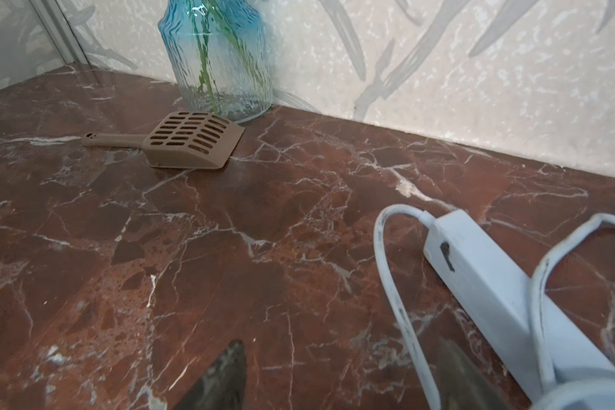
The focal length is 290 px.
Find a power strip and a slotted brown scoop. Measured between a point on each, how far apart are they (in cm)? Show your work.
Power strip: at (487, 283), depth ~ 18.4 cm
Slotted brown scoop: at (194, 139), depth ~ 33.6 cm
Difference across the image ~ 28.3 cm
Depth difference = 33.6 - 18.4 = 15.2 cm
Straight-line distance = sqrt(difference across the image**2 + depth difference**2) = sqrt(28.3**2 + 15.2**2) = 32.1 cm
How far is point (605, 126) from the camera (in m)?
0.333
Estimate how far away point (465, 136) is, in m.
0.399
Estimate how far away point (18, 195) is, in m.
0.302
